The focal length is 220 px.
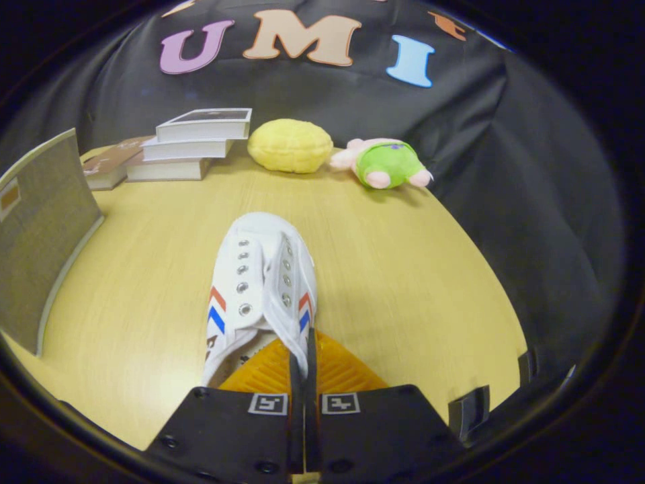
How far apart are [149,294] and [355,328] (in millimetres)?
209

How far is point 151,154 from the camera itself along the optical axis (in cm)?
27.7

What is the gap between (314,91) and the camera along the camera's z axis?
57.9cm

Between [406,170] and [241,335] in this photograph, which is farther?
[406,170]

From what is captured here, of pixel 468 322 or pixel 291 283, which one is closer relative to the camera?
pixel 291 283

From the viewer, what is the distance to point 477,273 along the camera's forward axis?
1.002ft

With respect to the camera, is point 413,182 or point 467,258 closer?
point 467,258

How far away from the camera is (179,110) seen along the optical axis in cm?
54.9

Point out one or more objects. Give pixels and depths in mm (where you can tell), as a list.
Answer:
- white canvas shoe (248, 269): 155 mm
- wooden table (409, 282): 259 mm
- grey fabric storage box (33, 235)
- yellow peanut-shaped cushion (289, 145): 358 mm

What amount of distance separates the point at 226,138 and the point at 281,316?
361 millimetres

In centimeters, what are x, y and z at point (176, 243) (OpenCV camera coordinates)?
(-17.4, 0.1, 22.3)

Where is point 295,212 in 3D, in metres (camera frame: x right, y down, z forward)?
(-0.039, -0.051, 0.323)

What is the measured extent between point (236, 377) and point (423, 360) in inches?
7.28

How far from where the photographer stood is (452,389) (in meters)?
0.150

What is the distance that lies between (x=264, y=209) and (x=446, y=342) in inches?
12.42

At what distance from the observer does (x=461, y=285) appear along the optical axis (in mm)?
275

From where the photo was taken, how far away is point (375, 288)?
0.240m

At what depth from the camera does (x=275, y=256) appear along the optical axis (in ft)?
0.543
